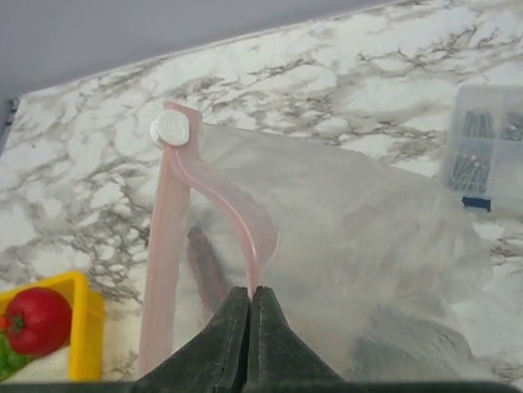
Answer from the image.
Would the tomato at <38, 313> make it through a 0.16 metres-wide passage? Reply YES or NO. -> YES
I'd like to know the distance between the yellow tray at <85, 366> and the tomato at <38, 313>. -> 0.083 metres
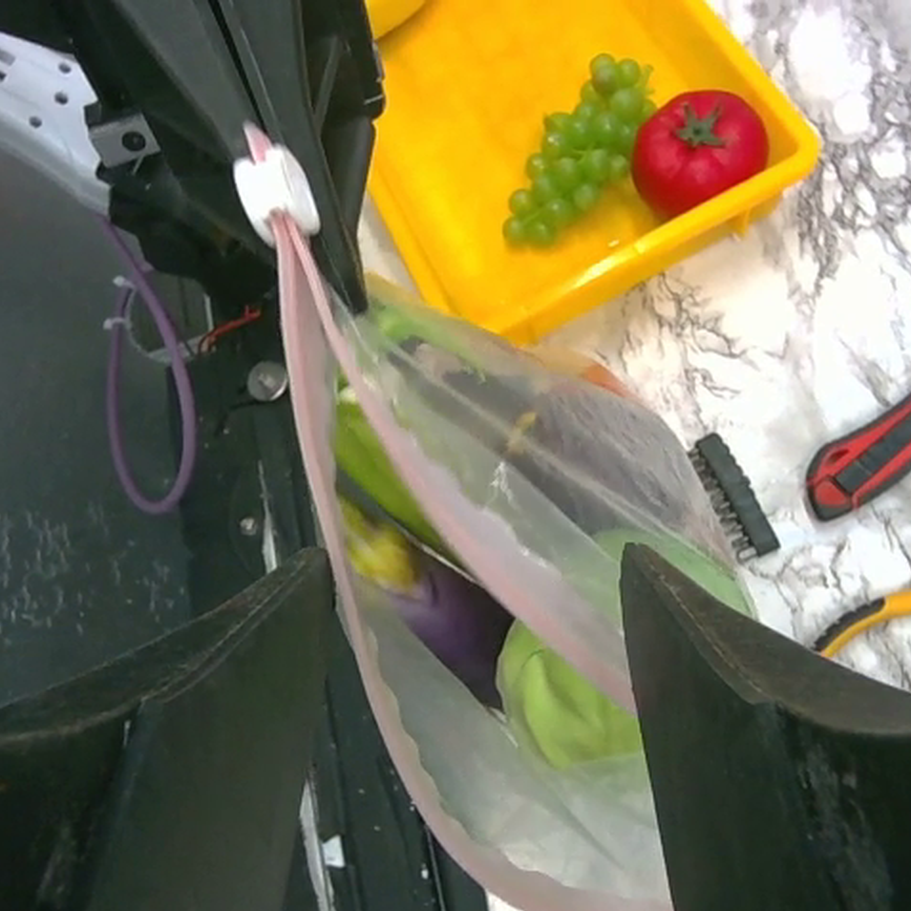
Would the red tomato at <701, 144> make it through a 0.1 metres-wide passage? Reply YES or NO. -> YES
I'd like to know the distance between the red utility knife at <864, 463> and the red tomato at <701, 144>. -> 0.207 metres
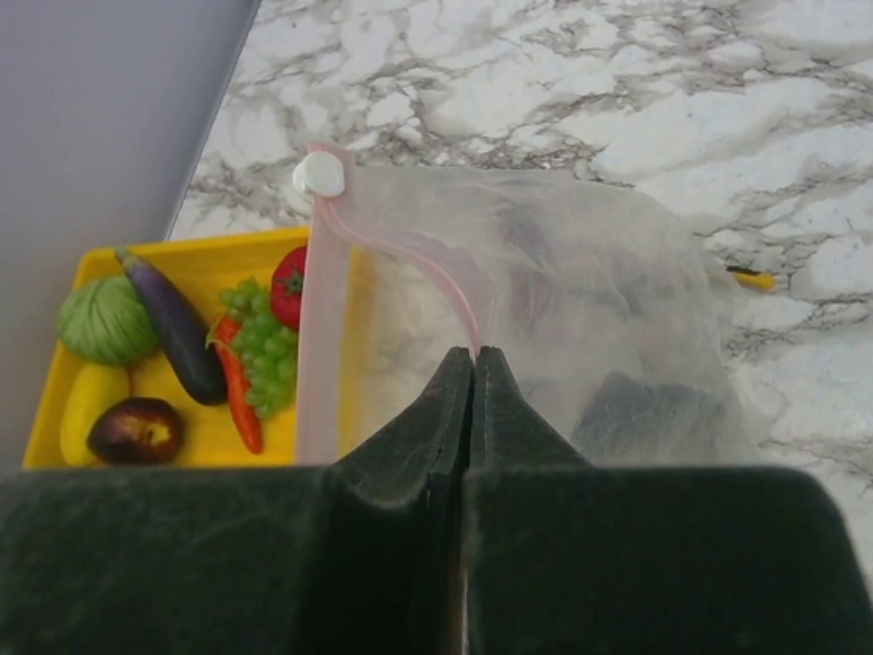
I'd like to know the distance between the yellow fruit at <99, 387> and the red tomato at <288, 277>. -> 0.268 metres
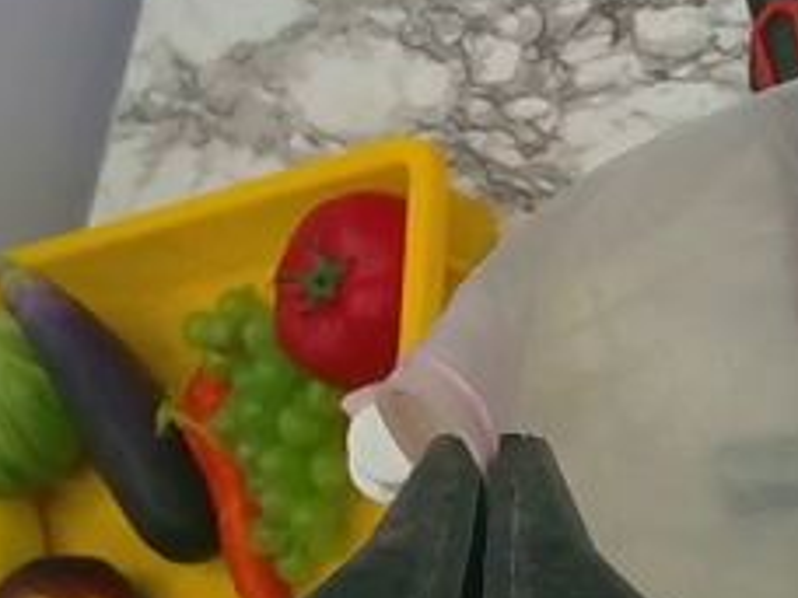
I'd like to know the distance between the eggplant at <110, 389> and the yellow tray at <148, 267>. -> 0.073 metres
